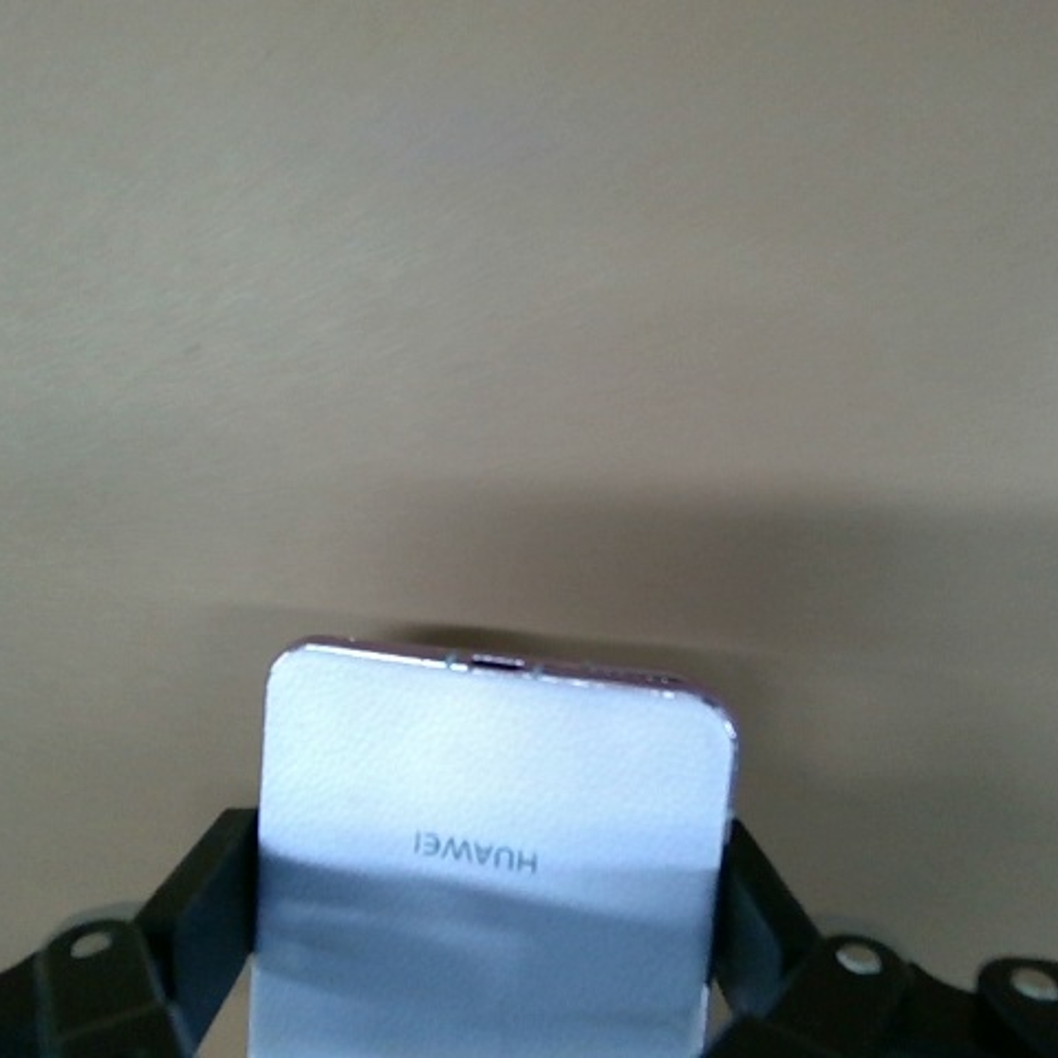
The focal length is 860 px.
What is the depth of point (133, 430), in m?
0.172
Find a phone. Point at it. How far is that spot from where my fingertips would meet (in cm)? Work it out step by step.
Where the fingertips would meet: at (493, 842), depth: about 16.4 cm
Phone: at (492, 832), depth: about 13.2 cm
Ahead = object depth - fingertip depth = 13.2 - 16.4 = -3.2 cm
Right of the fingertips: about 0.2 cm
Down from the fingertips: about -1.3 cm
Straight-line distance = sqrt(ahead^2 + right^2 + down^2) = sqrt((-3.2)^2 + 0.2^2 + (-1.3)^2) = 3.5 cm
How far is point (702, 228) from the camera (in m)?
0.163
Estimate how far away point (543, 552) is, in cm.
17.3
